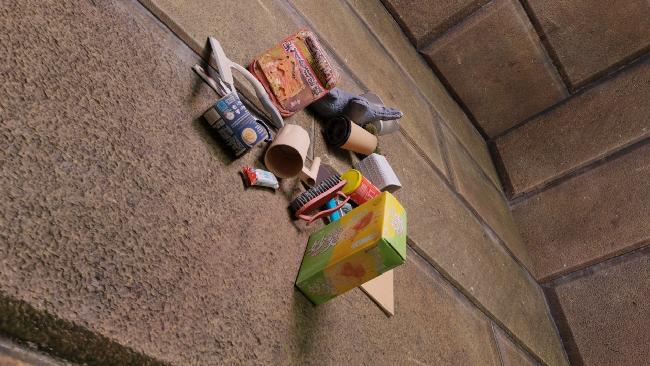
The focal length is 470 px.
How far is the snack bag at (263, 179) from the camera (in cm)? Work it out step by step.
Endpoints: (243, 175), (277, 180)
True span ≈ 6.9 cm
Span in the image = √((277 - 243)² + (180 - 175)²) = 34 px
Depth = focal length · true span / span in the image = 470 · 6.9 / 34 = 95.4 cm
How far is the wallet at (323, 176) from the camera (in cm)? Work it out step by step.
Endpoints: (328, 166), (323, 209)
True span ≈ 10.7 cm
Span in the image = √((328 - 323)² + (209 - 166)²) = 43 px
Depth = focal length · true span / span in the image = 470 · 10.7 / 43 = 117.0 cm
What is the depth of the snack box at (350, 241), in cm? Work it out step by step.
Endpoints: (295, 284), (407, 218)
True span ≈ 25.0 cm
Span in the image = √((407 - 295)² + (284 - 218)²) = 130 px
Depth = focal length · true span / span in the image = 470 · 25.0 / 130 = 90.4 cm
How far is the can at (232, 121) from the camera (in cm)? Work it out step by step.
Endpoints: (218, 100), (255, 146)
True span ≈ 11.3 cm
Span in the image = √((255 - 218)² + (146 - 100)²) = 59 px
Depth = focal length · true span / span in the image = 470 · 11.3 / 59 = 90.0 cm
